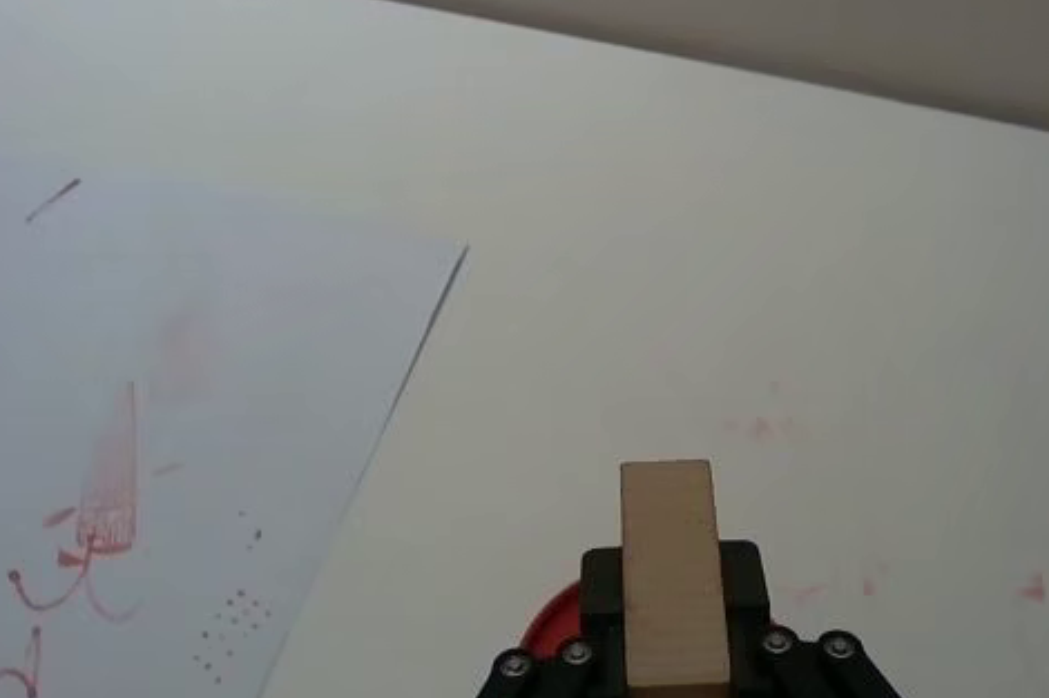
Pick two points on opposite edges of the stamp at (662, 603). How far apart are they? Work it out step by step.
Actual size ≈ 1.7 cm
Edge pixels: (624, 605), (724, 601)
Size in pixels = √((724 − 624)² + (605 − 601)²) = 100 px
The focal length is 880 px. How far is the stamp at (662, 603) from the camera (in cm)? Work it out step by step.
Depth = focal length × actual size ÷ size in pixels = 880 × 1.7 ÷ 100 = 15.0 cm
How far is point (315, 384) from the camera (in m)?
0.239
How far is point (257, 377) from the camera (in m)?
0.238
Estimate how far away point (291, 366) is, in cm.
24.2
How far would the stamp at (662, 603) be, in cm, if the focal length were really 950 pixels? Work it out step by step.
Depth = focal length × actual size ÷ size in pixels = 950 × 1.7 ÷ 100 = 16.1 cm
